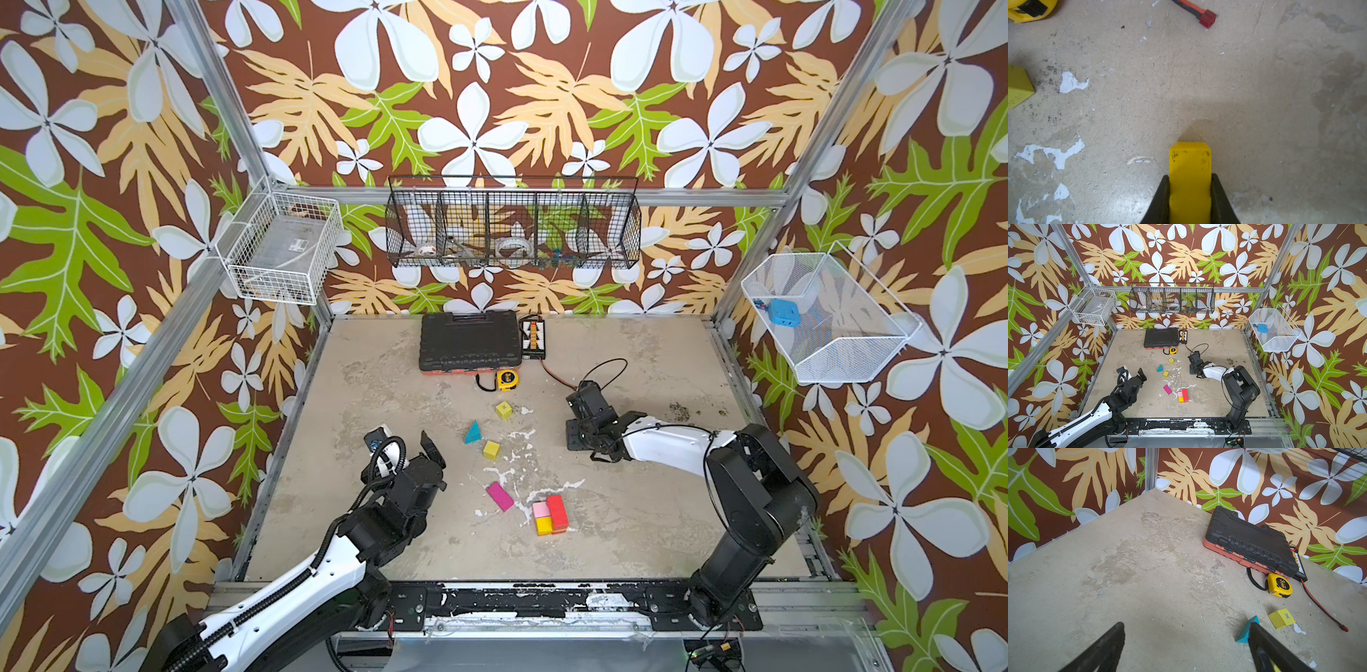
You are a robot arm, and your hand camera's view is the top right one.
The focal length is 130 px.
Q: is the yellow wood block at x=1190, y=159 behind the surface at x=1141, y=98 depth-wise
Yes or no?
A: No
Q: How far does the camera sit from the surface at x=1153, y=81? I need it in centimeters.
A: 12.2 centimeters
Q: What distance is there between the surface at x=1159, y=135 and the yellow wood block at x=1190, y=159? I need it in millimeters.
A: 44 millimeters
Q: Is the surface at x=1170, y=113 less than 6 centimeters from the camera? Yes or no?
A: No
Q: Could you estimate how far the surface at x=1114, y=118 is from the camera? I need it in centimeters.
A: 12.1 centimeters
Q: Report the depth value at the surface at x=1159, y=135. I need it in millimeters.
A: 118 millimeters
